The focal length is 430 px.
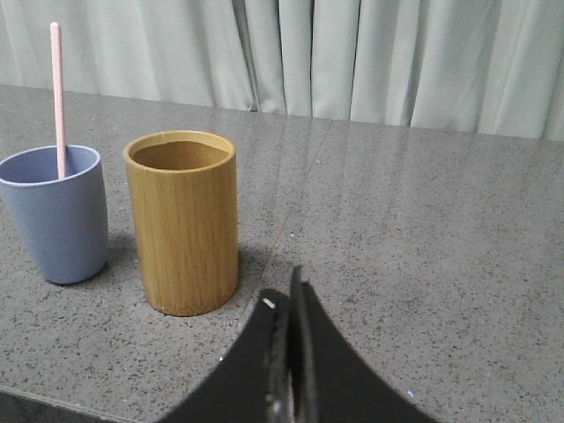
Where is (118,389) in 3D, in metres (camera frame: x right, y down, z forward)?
(-0.108, 0.126, 0.294)

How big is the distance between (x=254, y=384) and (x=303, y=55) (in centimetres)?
76.0

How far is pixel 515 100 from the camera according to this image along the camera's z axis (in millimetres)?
720

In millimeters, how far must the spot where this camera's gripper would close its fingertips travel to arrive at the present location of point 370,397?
51

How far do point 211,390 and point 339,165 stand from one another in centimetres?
57.3

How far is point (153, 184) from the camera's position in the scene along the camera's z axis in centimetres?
29.5

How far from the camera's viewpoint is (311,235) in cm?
46.2

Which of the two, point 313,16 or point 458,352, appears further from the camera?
point 313,16

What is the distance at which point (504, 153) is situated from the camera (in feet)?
2.216

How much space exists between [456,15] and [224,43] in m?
0.396

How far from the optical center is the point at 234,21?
0.753m

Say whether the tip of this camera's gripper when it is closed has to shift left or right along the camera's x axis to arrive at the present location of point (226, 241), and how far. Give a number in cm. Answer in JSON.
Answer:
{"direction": "left", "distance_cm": 4.5}

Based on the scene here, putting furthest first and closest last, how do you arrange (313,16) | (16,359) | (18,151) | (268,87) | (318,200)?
(268,87) → (313,16) → (18,151) → (318,200) → (16,359)

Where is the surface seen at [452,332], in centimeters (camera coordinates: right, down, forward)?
(13.7, 10.4, 34.5)

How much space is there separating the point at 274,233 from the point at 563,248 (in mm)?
299

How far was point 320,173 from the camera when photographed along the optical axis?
60.2cm

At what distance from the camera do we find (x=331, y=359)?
78 mm

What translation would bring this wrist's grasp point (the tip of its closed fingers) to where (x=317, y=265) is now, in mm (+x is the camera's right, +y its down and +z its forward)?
(34, 30, 301)

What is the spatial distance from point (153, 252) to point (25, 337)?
0.117 m

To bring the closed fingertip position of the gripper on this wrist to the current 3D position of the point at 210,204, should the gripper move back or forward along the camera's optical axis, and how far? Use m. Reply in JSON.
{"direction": "forward", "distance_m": 0.197}

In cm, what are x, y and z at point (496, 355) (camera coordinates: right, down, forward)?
(16.2, 11.5, 32.6)

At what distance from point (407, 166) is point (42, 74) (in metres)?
0.772

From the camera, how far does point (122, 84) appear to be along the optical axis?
892mm

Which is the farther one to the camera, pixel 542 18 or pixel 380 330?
pixel 542 18

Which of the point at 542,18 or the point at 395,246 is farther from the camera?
the point at 542,18

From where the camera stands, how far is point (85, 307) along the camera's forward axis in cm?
36.2

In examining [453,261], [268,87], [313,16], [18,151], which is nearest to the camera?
[453,261]
